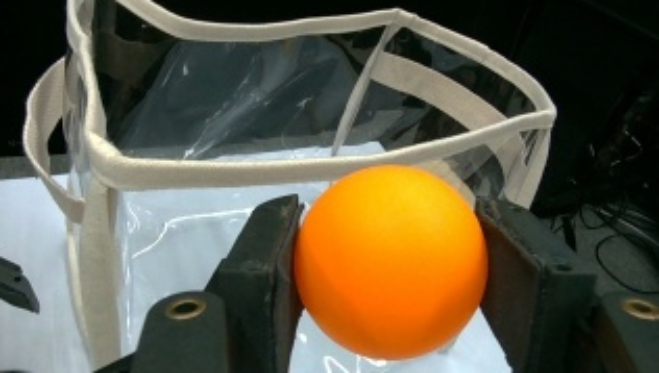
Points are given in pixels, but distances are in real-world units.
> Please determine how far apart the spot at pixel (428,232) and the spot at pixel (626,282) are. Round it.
167 cm
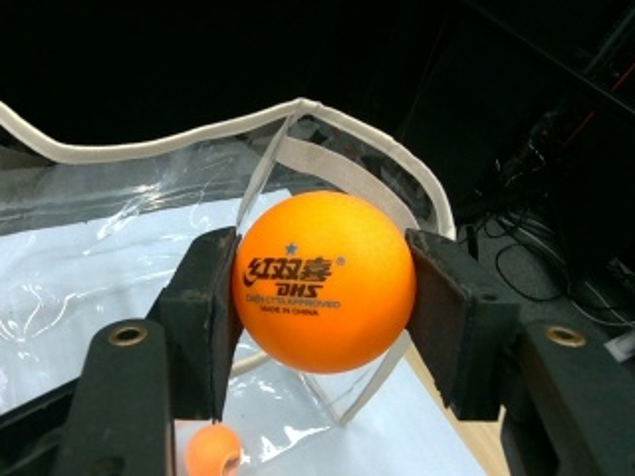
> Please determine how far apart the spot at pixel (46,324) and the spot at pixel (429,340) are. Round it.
36 cm
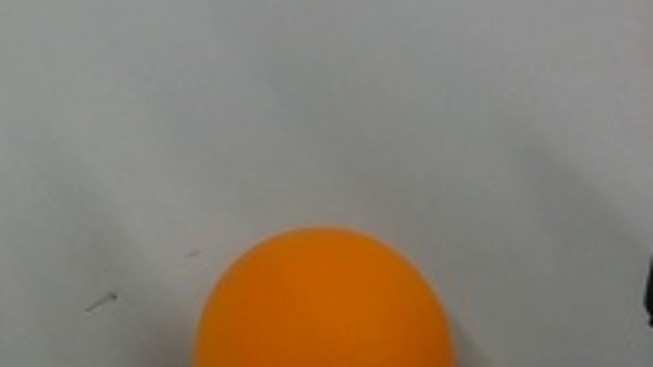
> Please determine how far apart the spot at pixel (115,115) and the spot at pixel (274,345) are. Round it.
7 cm
